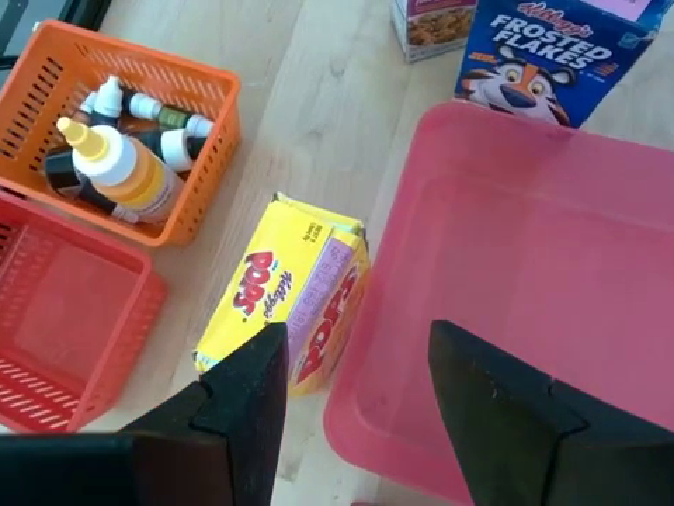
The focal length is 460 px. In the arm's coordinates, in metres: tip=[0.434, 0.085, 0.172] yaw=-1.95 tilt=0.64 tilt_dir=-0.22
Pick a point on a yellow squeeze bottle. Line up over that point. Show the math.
Yellow squeeze bottle: at (108, 158)
Spot straight below the gripper: (366, 370)
Gap right in the image ≈ -0.120 m
Gap up in the image ≈ 0.096 m
Image right, in the arm's axes = (cos(yaw), sin(yaw)) = (cos(-1.95), sin(-1.95)) = (-0.370, -0.929)
Image up, in the arm's axes = (-sin(yaw), cos(yaw)) = (0.929, -0.370)
Move = gap right · image right + gap up · image up = -0.120 · (-0.370, -0.929) + 0.096 · (0.929, -0.370) = (0.134, 0.076) m
New position = tip + move = (0.434, 0.085) + (0.134, 0.076) = (0.568, 0.161) m
Length of the move = √(0.134² + 0.076²) = 0.154 m
Lined up to begin with (within 0.02 m)? 0.154 ≥ 0.02, so no
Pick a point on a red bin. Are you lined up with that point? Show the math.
Red bin: at (7, 301)
Spot straight below the gripper: (366, 370)
Gap right in the image ≈ -0.247 m
Gap up in the image ≈ 0.048 m
Image right, in the arm's axes = (cos(yaw), sin(yaw)) = (cos(-1.95), sin(-1.95)) = (-0.370, -0.929)
Image up, in the arm's axes = (-sin(yaw), cos(yaw)) = (0.929, -0.370)
Move = gap right · image right + gap up · image up = -0.247 · (-0.370, -0.929) + 0.048 · (0.929, -0.370) = (0.136, 0.212) m
New position = tip + move = (0.434, 0.085) + (0.136, 0.212) = (0.570, 0.297) m
Length of the move = √(0.136² + 0.212²) = 0.252 m
Lined up (within 0.02 m)? 0.252 ≥ 0.02, so no
